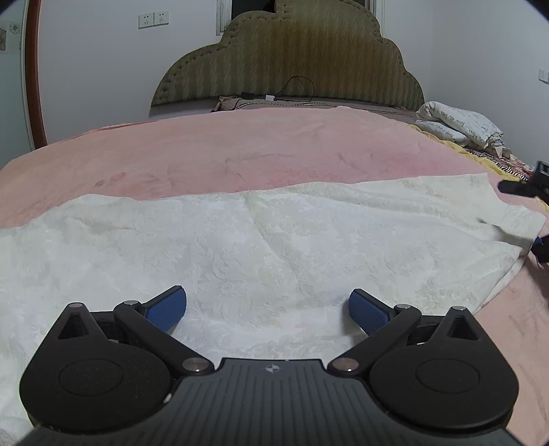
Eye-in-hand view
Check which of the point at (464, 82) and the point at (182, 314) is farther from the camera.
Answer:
In terms of distance to the camera, between the point at (464, 82) and the point at (182, 314) the larger belongs to the point at (464, 82).
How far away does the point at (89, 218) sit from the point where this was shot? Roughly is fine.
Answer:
By my estimate, the point at (89, 218) is 7 inches from the camera.
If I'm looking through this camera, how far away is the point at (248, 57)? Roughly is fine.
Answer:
The point at (248, 57) lies at roughly 49 inches from the camera.
